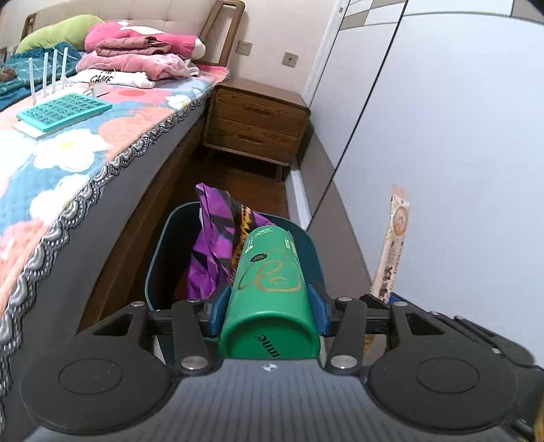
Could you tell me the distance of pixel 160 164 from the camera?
2.238 feet

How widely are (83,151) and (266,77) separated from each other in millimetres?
1296

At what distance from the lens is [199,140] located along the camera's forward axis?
1.179 m

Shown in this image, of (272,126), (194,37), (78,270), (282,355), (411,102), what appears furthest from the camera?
(272,126)

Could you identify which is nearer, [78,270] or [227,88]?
[78,270]

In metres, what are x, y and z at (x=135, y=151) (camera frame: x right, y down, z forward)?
(-0.271, -0.147, 0.448)

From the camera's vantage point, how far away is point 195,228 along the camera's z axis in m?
0.392

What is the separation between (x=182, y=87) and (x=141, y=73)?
17.4 cm

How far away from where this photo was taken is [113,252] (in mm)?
447

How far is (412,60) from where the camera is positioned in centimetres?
44.0

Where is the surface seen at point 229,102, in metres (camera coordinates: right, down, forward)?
(-0.195, -0.586, 1.110)

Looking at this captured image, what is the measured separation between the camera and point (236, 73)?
1.327 m

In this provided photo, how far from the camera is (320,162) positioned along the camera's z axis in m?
1.018

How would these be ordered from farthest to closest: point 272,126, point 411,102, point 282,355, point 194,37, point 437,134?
point 272,126
point 194,37
point 411,102
point 437,134
point 282,355

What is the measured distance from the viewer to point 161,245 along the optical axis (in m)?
0.295

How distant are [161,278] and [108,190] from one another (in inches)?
7.59

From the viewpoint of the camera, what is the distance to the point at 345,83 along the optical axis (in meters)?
0.874

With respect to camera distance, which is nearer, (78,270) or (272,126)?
(78,270)

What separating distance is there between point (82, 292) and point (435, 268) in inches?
22.71

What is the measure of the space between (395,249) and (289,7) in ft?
5.040

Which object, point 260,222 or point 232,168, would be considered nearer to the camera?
point 260,222

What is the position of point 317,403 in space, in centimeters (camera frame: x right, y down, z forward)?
(1.0, 3.9, 4.4)

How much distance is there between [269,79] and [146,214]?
1.198 metres
